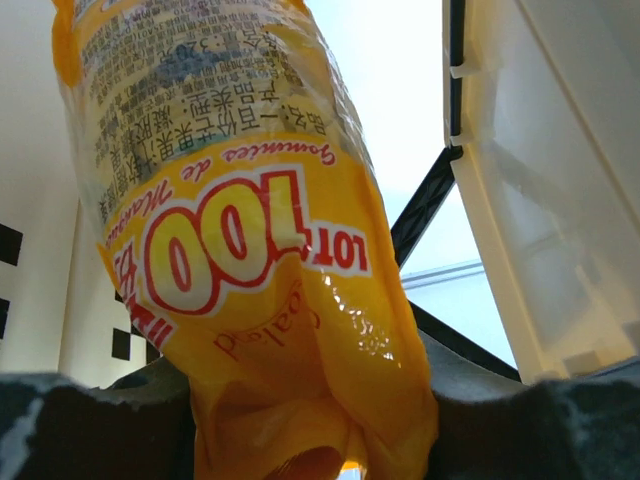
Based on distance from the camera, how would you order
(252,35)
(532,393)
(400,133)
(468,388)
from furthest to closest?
(400,133), (252,35), (468,388), (532,393)

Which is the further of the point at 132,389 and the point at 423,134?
the point at 423,134

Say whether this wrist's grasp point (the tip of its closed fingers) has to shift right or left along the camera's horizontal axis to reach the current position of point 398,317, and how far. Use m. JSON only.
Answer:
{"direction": "right", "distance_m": 0.017}

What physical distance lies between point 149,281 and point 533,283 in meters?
0.28

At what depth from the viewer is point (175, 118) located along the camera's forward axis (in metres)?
0.08

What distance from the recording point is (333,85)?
0.292ft

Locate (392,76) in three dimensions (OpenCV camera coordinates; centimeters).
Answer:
(8.7, -19.7, 52.1)

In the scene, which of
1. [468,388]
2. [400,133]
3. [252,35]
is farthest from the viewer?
[400,133]

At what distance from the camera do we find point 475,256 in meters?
0.95

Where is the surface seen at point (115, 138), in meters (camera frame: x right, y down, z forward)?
(-0.040, -0.020, 0.084)

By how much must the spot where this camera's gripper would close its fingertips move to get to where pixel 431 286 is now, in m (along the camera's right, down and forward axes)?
(0.263, 0.089, 0.862)

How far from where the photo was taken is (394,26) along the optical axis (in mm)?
462

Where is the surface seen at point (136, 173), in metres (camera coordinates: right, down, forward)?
(-0.035, -0.013, 0.081)

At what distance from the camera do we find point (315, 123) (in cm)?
8.1

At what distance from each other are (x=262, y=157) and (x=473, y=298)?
97.7 cm

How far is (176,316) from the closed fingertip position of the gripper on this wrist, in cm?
7.6

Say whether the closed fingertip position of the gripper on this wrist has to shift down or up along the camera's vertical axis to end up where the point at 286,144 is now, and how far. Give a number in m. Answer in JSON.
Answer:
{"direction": "up", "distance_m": 0.036}

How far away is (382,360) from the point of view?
0.231 ft

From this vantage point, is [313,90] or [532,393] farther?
[313,90]

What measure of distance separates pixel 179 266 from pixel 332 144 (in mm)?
35

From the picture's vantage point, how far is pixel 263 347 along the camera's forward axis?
7.6 cm

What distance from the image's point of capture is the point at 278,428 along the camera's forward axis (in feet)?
0.25

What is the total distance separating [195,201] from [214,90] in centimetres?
2.3

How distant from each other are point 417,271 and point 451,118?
67.2 centimetres

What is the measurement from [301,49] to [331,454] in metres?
0.08

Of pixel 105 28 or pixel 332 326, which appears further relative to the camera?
pixel 105 28

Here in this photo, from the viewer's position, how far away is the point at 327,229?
2.92 inches
